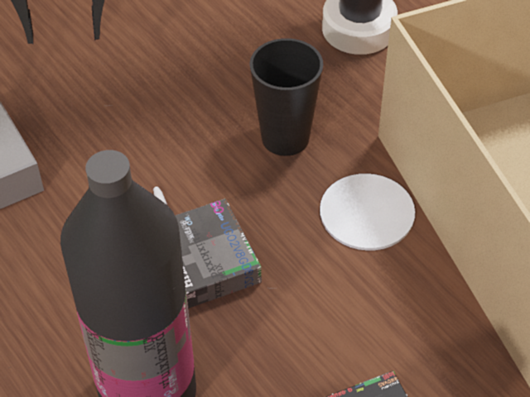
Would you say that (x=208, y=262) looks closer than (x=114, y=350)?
No

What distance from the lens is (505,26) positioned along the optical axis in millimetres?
1130

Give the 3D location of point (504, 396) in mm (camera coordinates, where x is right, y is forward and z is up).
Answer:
(215, 999, -178)

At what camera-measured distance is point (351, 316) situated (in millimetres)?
1053

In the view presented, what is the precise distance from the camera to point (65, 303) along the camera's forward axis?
1064 mm

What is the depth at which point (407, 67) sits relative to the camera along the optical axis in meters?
1.060

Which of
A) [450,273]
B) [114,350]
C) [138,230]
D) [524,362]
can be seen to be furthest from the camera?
[450,273]

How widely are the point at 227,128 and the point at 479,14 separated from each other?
0.293m

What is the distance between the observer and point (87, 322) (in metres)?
0.858

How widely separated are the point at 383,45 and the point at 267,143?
202 mm

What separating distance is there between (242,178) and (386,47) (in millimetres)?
254

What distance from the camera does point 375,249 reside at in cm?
110.0

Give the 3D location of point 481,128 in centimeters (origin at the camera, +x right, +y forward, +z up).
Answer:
(23.3, 119.8, 7.5)

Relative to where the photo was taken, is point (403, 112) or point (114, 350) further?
point (403, 112)

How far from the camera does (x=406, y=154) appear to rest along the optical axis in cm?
113.1

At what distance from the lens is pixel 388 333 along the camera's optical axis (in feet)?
3.414

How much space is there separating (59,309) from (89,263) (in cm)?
28.1
